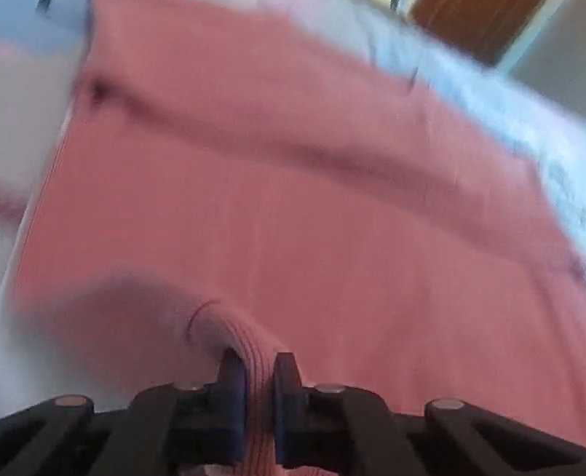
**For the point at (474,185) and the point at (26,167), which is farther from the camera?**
the point at (474,185)

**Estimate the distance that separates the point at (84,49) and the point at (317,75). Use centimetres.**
22.5 centimeters

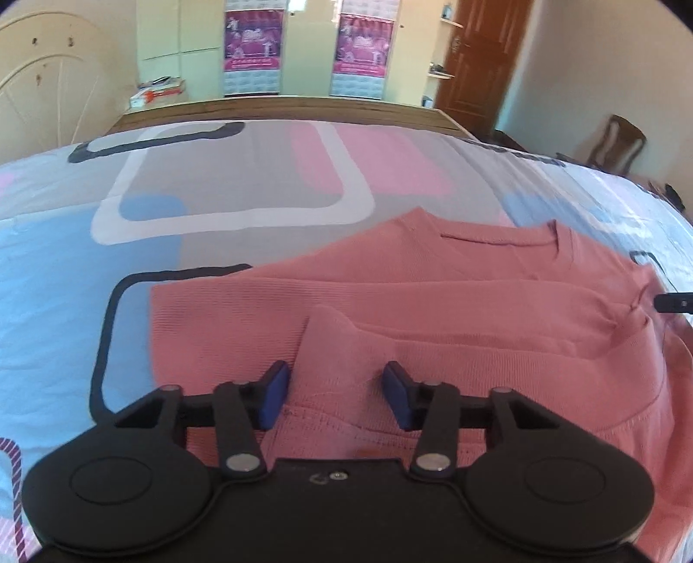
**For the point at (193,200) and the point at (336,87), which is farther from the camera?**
the point at (336,87)

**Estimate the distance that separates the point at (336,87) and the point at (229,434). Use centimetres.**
248.5 centimeters

